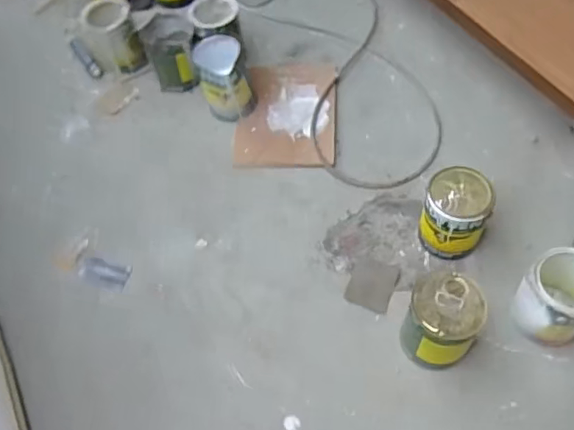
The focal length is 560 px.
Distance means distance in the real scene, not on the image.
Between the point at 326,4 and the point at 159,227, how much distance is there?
1.00 m

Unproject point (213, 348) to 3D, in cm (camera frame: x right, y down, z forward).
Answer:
(-18.0, 32.5, 136.2)

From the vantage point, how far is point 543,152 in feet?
5.15

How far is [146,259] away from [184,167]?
30.5 centimetres

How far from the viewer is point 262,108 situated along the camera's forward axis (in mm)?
1731

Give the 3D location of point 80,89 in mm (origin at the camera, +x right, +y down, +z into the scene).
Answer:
(-661, -402, 1792)

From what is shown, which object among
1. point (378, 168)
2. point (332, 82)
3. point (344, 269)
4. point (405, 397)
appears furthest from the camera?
point (332, 82)

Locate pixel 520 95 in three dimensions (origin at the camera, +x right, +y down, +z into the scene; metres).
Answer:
(0.699, -0.358, 1.672)

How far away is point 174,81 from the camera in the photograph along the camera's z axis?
5.685 ft

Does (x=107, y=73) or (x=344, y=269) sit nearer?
(x=344, y=269)

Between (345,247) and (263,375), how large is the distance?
39.2 cm

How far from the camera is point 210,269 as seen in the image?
1.47 meters

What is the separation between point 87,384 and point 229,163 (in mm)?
705

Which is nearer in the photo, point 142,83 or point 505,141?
point 505,141

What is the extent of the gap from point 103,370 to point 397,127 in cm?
105.8

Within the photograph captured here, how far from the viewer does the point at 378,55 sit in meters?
1.82

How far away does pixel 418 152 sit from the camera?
162.8cm

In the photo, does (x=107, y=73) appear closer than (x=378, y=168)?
No

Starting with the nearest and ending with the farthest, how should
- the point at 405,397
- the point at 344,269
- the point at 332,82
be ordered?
1. the point at 405,397
2. the point at 344,269
3. the point at 332,82

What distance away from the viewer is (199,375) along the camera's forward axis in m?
1.33

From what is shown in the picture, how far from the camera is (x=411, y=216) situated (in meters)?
1.52

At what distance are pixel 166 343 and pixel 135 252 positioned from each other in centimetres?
28.3

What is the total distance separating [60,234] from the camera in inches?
60.13
